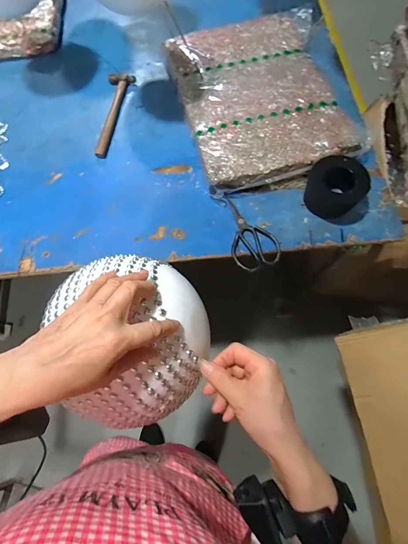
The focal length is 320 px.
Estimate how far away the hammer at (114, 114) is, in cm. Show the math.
Opposite edges: (120, 73), (104, 158)
Actual size parallel to the image plane ≈ 22.2 cm
Size in pixels = √((120 - 104)² + (158 - 73)²) = 86 px
Depth = focal length × actual size / size in pixels = 320 × 22.2 / 86 = 82.6 cm
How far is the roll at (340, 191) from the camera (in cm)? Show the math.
Opposite edges: (305, 187), (370, 187)
Actual size parallel to the image plane ≈ 13.7 cm
Size in pixels = 370 - 305 = 65 px
Depth = focal length × actual size / size in pixels = 320 × 13.7 / 65 = 67.4 cm
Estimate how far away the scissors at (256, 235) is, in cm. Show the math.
Opposite edges: (225, 198), (280, 247)
Actual size parallel to the image plane ≈ 15.6 cm
Size in pixels = √((280 - 225)² + (247 - 198)²) = 74 px
Depth = focal length × actual size / size in pixels = 320 × 15.6 / 74 = 67.5 cm
